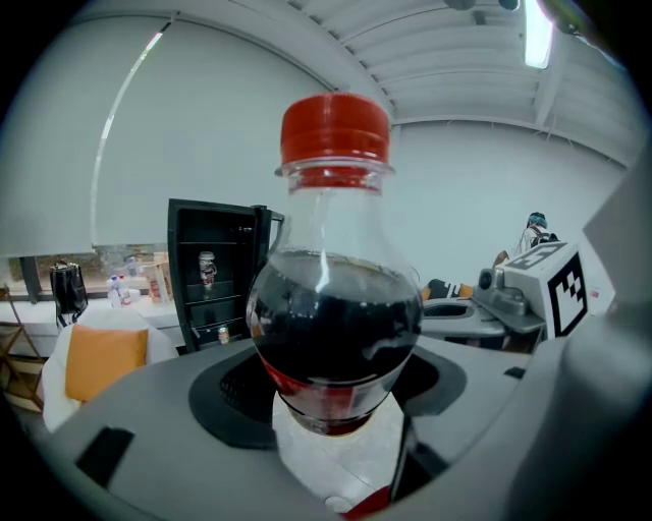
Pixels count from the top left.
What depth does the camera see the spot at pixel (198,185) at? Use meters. Approx. 0.778 meters
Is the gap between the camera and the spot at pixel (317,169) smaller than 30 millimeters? No
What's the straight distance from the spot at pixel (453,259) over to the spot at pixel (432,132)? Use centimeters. Approx. 170.2 centimeters
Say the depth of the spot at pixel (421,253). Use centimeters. Approx. 174.1 centimeters
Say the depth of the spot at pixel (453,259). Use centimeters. Approx. 150.5 centimeters
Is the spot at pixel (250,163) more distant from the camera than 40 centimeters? Yes
